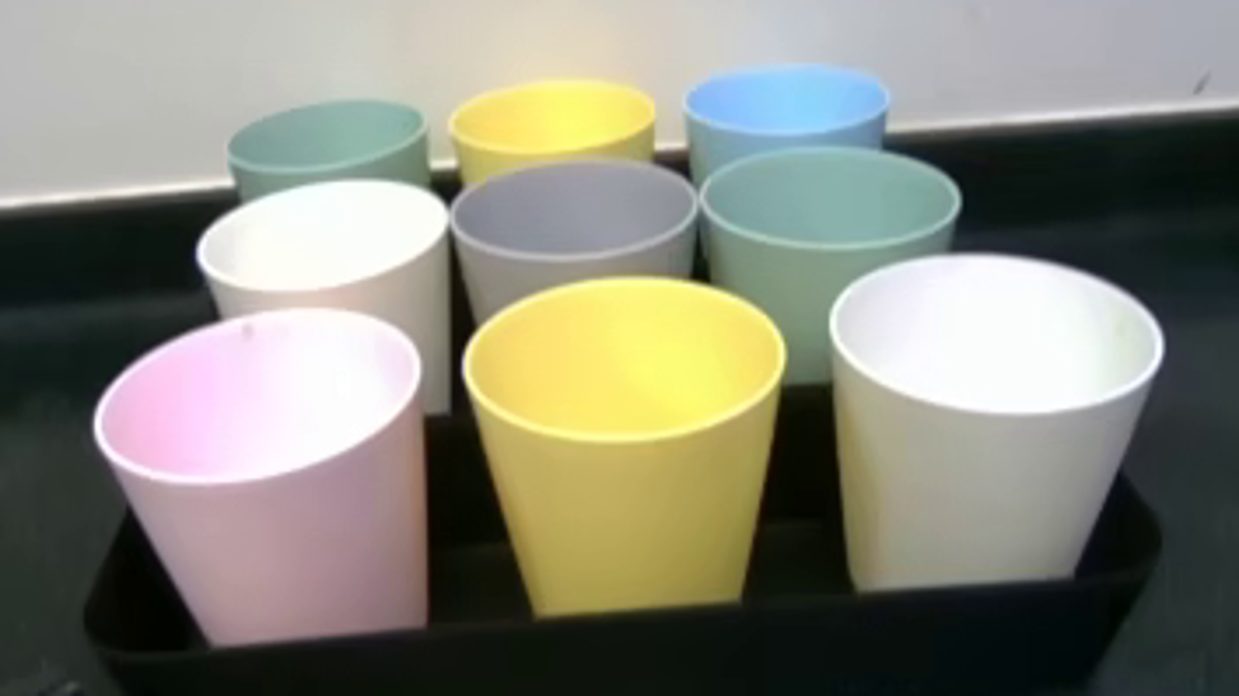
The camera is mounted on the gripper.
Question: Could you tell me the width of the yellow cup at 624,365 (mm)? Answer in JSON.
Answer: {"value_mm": 66}

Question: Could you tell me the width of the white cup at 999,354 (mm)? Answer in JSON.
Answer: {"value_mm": 68}

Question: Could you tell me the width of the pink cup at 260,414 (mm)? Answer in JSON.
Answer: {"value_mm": 67}

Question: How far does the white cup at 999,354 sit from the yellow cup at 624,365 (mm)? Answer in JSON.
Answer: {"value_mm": 99}

